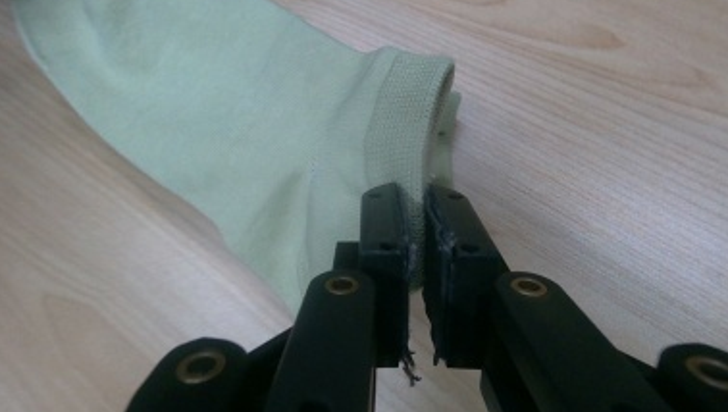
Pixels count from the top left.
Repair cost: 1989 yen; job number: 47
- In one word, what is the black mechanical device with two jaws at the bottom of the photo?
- Gripper
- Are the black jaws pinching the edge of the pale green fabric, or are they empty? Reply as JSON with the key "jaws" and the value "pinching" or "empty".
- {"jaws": "pinching"}
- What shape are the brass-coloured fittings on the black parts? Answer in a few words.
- Round, like small rings
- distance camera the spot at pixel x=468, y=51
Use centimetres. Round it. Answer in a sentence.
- From where the picture was taken, the spot at pixel x=468, y=51 is about 18 cm away.
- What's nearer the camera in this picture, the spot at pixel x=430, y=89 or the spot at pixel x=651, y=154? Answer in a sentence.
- Between the spot at pixel x=430, y=89 and the spot at pixel x=651, y=154, the lens is nearest to the spot at pixel x=430, y=89.
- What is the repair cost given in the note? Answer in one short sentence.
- The repair cost is 1989 yen.
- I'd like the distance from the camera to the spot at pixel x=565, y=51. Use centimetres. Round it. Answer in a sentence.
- The z-distance from the camera to the spot at pixel x=565, y=51 is 17 cm.
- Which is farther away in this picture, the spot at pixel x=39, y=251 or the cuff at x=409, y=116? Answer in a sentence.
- Given the spot at pixel x=39, y=251 and the cuff at x=409, y=116, the farther one from the lens is the spot at pixel x=39, y=251.
